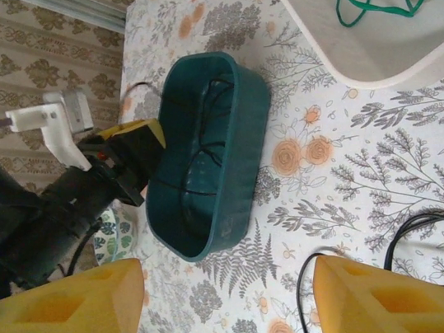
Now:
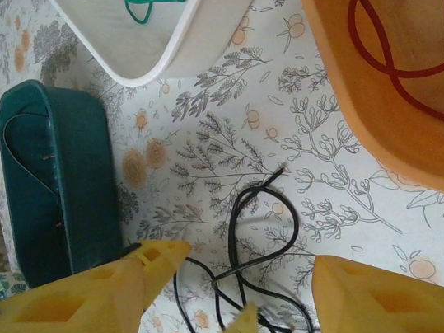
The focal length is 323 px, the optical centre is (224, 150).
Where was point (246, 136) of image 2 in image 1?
[442, 163]
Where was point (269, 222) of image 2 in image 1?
[442, 253]
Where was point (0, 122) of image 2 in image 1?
[169, 80]
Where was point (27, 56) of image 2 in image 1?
[195, 27]
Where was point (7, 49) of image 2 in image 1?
[174, 16]
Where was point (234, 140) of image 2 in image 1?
[424, 163]
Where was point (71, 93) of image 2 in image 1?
[250, 73]
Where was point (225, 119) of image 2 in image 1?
[419, 140]
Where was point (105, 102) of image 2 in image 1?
[273, 88]
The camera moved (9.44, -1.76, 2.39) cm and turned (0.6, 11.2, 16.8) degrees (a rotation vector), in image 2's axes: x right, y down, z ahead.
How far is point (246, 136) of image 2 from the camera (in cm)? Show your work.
In image 1: (442, 163)
Lens distortion: small
With the camera's turn undone = (442, 163) rotated by (-0.6, -11.2, -16.8) degrees = (356, 116)
Disparity in x = 356 - 246 = 110 px
Pixels from centre = 356 - 224 = 132 px
Depth = (focal length · move right - pixels from centre · move ahead) / disparity = (323 · 9.44 - 132 · 2.39) / 110 = (3049.12 - 315.48) / 110 = 2733.64 / 110 = 24.9 cm
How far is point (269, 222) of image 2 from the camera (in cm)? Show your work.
In image 1: (442, 253)
Lens distortion: small
With the camera's turn undone = (442, 253) rotated by (-0.6, -11.2, -16.8) degrees = (379, 194)
Disparity in x = 379 - 269 = 110 px
Pixels from centre = 379 - 224 = 155 px
Depth = (focal length · move right - pixels from centre · move ahead) / disparity = (323 · 9.44 - 155 · 2.39) / 110 = (3049.12 - 370.45) / 110 = 2678.67 / 110 = 24.4 cm
